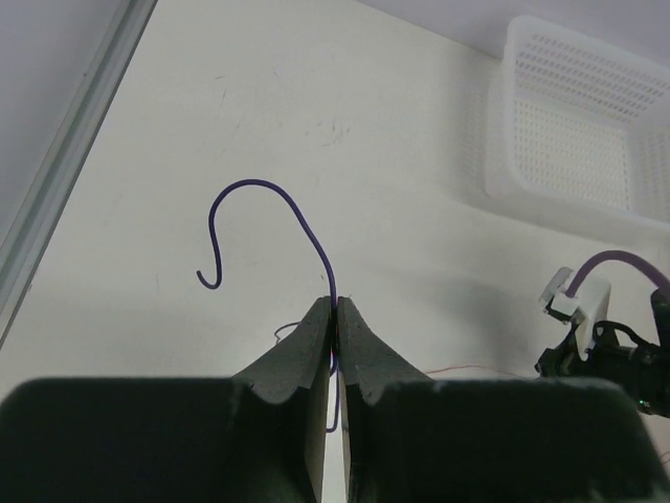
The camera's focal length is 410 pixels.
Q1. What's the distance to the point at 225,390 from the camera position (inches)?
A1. 1.3in

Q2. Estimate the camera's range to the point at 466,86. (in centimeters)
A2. 62.7cm

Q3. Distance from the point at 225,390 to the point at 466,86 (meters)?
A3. 0.698m

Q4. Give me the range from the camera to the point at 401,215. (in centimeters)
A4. 54.4cm

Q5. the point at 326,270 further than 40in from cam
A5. no

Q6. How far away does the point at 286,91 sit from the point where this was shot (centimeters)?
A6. 55.1cm

